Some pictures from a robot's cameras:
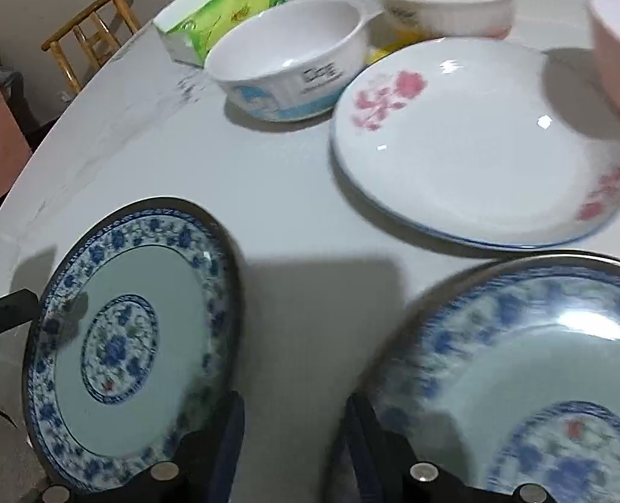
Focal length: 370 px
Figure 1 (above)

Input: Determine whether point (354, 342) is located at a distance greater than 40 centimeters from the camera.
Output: No.
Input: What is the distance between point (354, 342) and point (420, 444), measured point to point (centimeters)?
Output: The vector from point (354, 342) to point (420, 444) has a length of 5.6 centimeters.
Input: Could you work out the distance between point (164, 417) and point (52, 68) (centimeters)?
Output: The direct distance between point (164, 417) and point (52, 68) works out to 215.5 centimeters.
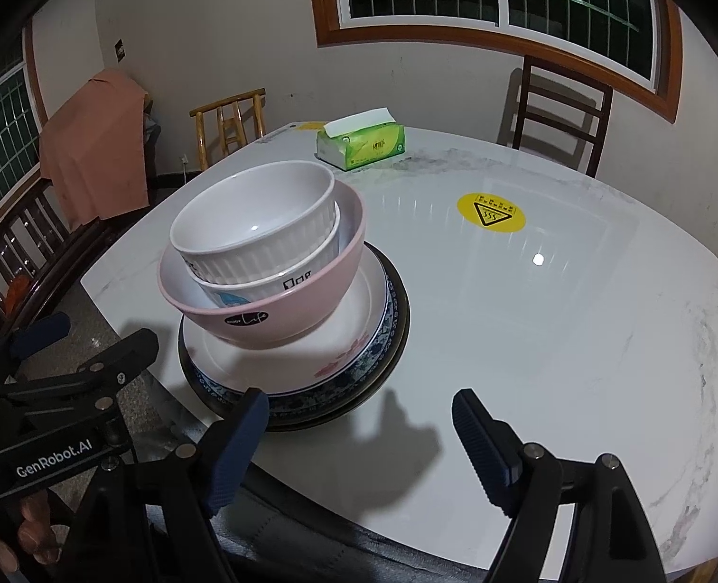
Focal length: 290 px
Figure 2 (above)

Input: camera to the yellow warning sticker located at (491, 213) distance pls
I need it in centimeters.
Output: The yellow warning sticker located at (491, 213) lies at roughly 34.8 centimeters from the camera.
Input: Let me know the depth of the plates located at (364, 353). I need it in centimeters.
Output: The plates located at (364, 353) lies at roughly 18.4 centimeters from the camera.
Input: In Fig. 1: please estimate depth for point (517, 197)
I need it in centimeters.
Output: Point (517, 197) is at a depth of 17.3 centimeters.
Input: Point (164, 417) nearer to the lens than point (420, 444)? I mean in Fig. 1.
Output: No.
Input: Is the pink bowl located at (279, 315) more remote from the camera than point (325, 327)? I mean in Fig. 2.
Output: No.
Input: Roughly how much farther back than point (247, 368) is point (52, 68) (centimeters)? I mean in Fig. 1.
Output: The depth of point (52, 68) exceeds that of point (247, 368) by 129.8 centimeters.
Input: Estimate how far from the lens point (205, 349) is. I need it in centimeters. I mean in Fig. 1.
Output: The distance between the lens and point (205, 349) is 17.8 centimeters.
